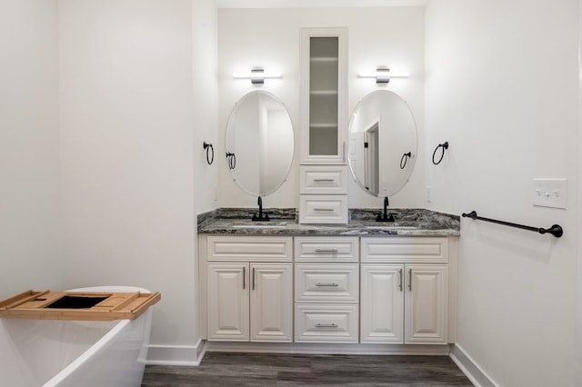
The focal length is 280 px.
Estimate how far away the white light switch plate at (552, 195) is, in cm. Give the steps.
Opposite edges: (533, 194), (566, 194)
Actual size ≈ 14.8 cm
Size in the image = 566 − 533 = 33 px
Distance from the camera = focal length × actual size ÷ size in the image = 280 × 14.8 ÷ 33 = 125.6 cm
